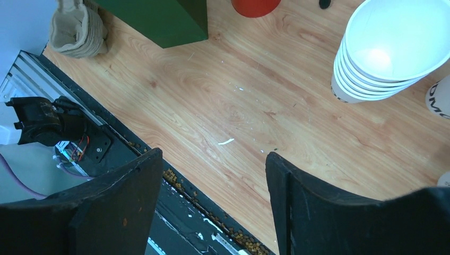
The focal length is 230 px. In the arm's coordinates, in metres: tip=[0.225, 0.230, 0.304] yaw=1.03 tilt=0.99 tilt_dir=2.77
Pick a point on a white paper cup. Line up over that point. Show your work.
White paper cup: at (397, 30)
Going straight down, the gripper lands at: (262, 149)
Offset right in the picture ≈ 0.149 m
Offset up in the picture ≈ 0.109 m
Picture right, in the arm's axes = (cos(yaw), sin(yaw)) = (cos(1.03), sin(1.03)) = (0.515, 0.857)
Picture up, in the arm's axes = (-sin(yaw), cos(yaw)) = (-0.857, 0.515)
Move = offset right × picture right + offset up × picture up = 0.149 × (0.515, 0.857) + 0.109 × (-0.857, 0.515) = (-0.017, 0.184) m
New position = tip + move = (0.225, 0.230) + (-0.017, 0.184) = (0.208, 0.414) m
Length of the move = √((-0.017)² + 0.184²) = 0.185 m
Lined up to begin with (within 0.02 m)? 0.185 ≥ 0.02, so no
